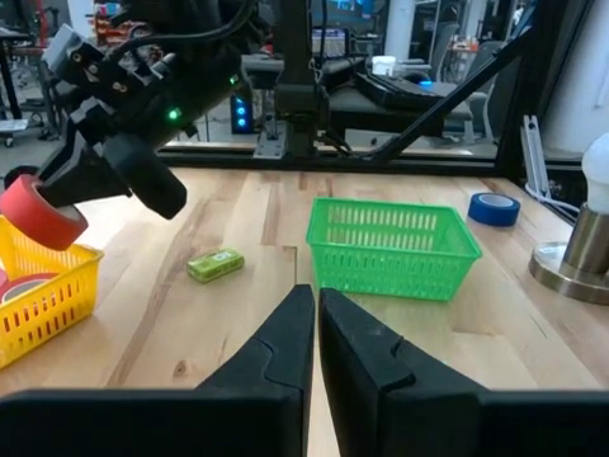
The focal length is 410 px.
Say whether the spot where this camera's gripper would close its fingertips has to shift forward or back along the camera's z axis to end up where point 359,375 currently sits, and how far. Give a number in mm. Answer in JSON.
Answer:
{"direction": "back", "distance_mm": 40}

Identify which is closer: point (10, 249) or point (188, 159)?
point (10, 249)

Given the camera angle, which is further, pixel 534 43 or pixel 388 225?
pixel 534 43

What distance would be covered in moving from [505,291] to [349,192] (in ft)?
0.958

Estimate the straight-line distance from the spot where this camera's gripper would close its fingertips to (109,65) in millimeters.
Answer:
250

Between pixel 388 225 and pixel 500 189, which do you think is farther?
pixel 500 189

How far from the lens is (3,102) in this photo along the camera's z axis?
10.151ft

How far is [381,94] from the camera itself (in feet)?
3.331

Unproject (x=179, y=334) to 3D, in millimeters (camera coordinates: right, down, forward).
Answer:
(-100, 85, 322)

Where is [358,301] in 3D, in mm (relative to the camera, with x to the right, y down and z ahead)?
(50, 68, 389)

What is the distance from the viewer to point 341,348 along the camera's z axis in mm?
80

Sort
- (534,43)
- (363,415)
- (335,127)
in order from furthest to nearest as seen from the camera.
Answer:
(335,127)
(534,43)
(363,415)

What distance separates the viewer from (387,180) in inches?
27.95

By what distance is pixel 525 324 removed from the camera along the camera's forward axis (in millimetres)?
369

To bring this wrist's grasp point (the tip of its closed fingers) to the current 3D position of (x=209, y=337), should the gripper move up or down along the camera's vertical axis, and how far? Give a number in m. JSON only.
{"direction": "down", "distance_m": 0.067}

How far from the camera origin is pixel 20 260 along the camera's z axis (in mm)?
388

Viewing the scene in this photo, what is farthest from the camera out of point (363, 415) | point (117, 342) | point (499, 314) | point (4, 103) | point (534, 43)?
point (4, 103)

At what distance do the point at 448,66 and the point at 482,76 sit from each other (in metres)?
3.334

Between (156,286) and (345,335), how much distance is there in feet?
1.109

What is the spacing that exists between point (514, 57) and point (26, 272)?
29.54 inches

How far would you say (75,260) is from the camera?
1.134 ft

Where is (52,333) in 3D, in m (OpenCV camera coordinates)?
(-0.199, 0.083, 0.310)

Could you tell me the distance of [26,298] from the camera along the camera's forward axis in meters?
0.277

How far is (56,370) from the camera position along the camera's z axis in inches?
11.07

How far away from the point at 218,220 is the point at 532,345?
36.5 cm

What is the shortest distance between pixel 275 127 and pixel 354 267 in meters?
0.447

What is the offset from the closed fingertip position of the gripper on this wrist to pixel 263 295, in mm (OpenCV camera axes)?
(-42, 41, 269)
